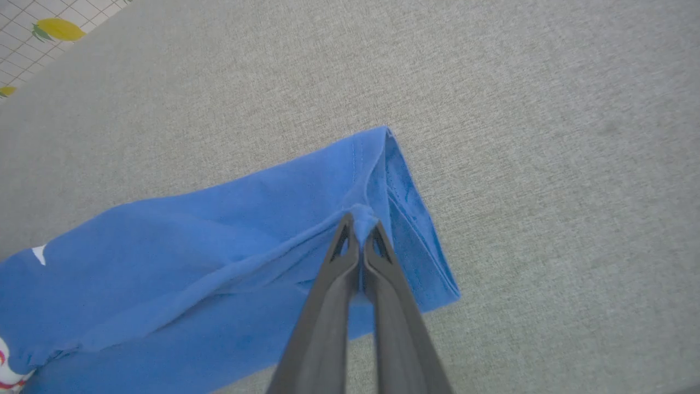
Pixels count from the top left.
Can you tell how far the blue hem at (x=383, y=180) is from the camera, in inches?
~5 inches

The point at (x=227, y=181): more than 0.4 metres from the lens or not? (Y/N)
N

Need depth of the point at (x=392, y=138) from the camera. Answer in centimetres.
~15 centimetres

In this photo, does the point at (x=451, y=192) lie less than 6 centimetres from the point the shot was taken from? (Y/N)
N

